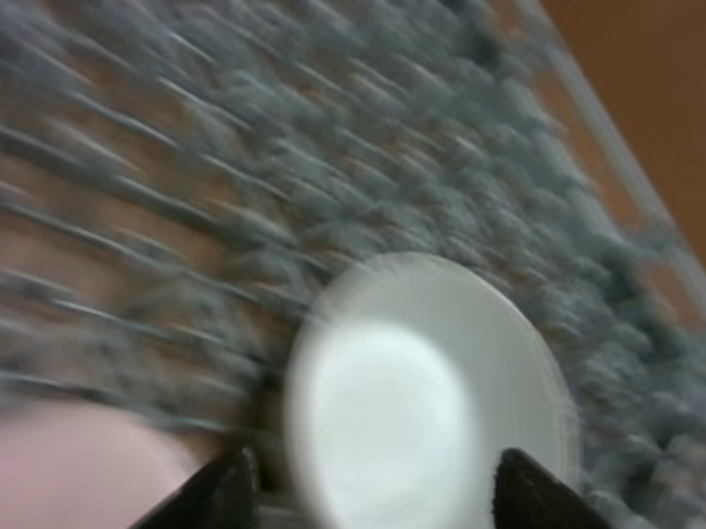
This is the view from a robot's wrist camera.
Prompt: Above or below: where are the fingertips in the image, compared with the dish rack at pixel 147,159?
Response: below

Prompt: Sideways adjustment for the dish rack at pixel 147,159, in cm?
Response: 12.9 cm to the left

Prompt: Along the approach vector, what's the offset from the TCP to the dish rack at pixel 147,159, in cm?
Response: about 22.3 cm

